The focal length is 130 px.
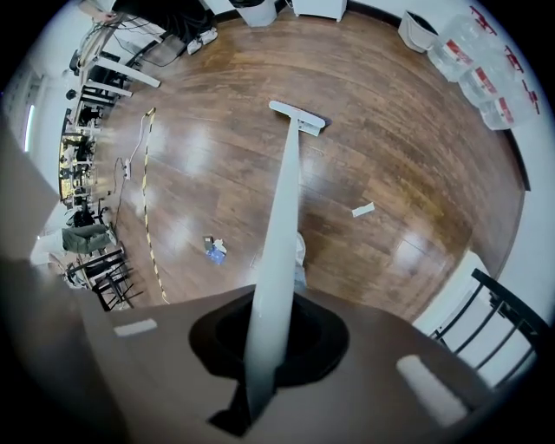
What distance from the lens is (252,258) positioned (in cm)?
68.4

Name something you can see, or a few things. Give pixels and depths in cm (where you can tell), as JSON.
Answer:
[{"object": "trash", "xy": [214, 251], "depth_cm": 73.8}, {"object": "white paper scrap", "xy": [363, 209], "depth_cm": 50.1}, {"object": "white broom handle", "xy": [279, 261]}]

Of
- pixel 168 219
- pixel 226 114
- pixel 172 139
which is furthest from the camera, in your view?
pixel 168 219

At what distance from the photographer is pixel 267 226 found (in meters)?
0.623

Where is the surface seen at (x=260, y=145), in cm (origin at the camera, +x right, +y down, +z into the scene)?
(-6.4, -33.4, 54.9)

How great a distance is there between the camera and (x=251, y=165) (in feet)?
1.901

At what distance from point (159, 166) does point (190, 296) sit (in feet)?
3.593

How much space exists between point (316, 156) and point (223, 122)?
1.645ft

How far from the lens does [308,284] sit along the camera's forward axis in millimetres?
637

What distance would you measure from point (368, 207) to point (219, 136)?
79.1 cm

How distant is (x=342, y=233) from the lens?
0.544m

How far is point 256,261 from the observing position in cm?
68.3

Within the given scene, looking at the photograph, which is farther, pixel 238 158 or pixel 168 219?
pixel 168 219

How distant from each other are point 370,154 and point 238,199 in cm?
63.1

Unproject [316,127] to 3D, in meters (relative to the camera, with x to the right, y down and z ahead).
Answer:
(0.167, -0.371, 0.454)

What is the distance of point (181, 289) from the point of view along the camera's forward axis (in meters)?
0.958

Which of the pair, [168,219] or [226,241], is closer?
[226,241]

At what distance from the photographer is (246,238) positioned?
0.665 meters
